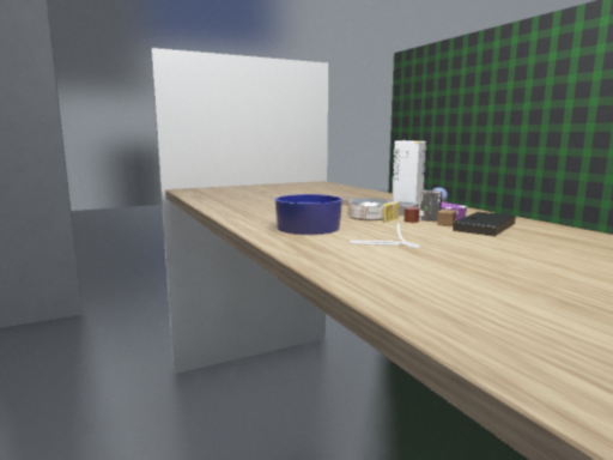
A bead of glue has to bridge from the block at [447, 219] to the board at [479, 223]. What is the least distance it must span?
0.013 metres
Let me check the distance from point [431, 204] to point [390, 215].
0.080 metres
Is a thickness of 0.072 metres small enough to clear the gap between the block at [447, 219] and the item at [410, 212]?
no
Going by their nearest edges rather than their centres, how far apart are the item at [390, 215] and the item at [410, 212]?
0.020 metres
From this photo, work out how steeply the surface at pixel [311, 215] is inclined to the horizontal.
86°
